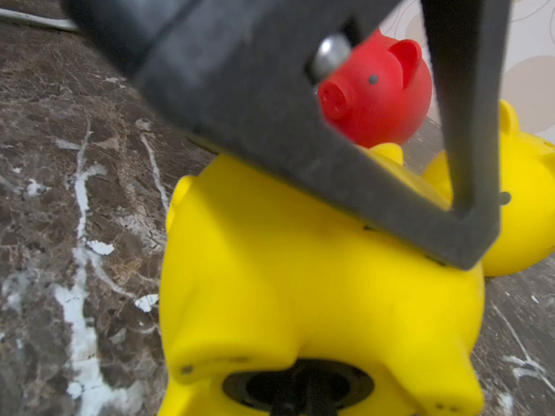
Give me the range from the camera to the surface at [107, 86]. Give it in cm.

roughly 27.2 centimeters

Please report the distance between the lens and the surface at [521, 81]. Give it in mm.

roughly 442 millimeters

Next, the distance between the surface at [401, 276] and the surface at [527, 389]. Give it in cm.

roughly 18.4 centimeters

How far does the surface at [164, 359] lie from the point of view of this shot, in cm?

roughly 12.9 centimeters

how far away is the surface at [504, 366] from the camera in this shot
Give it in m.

roughly 0.175 meters

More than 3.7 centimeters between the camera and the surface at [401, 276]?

yes

